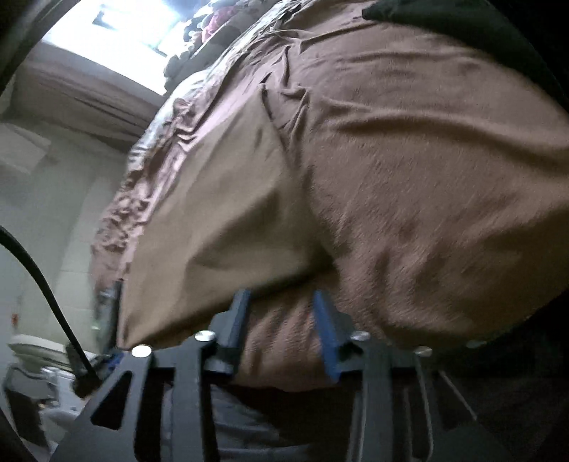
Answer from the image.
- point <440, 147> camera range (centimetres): 12
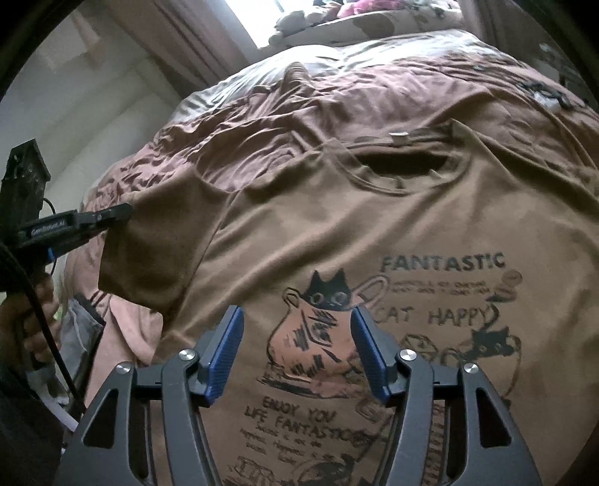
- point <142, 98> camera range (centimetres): 98
